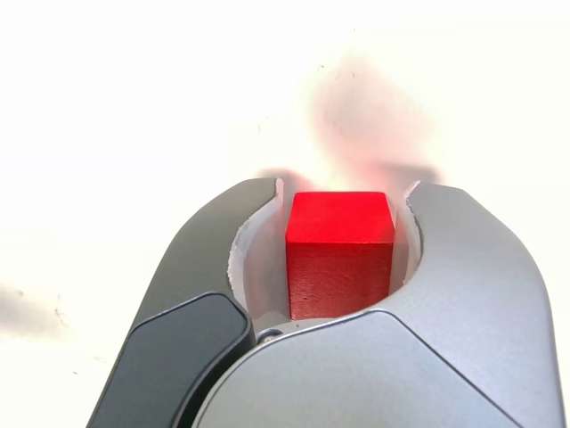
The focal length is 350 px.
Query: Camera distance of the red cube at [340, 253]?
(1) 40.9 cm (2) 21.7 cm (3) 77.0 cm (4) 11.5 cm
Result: (4) 11.5 cm
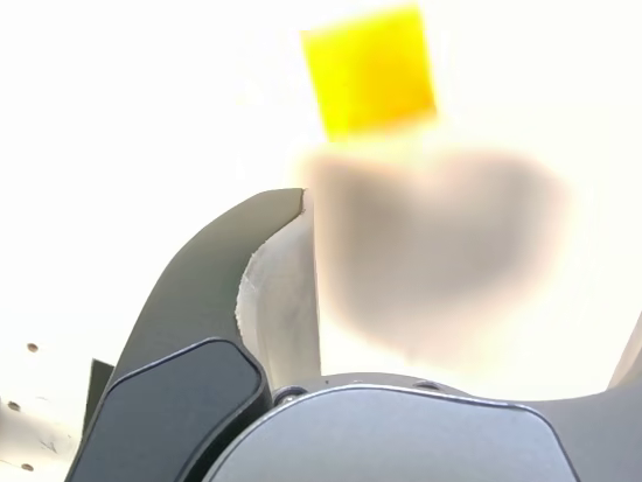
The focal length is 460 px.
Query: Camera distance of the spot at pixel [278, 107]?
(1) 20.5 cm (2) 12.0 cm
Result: (1) 20.5 cm
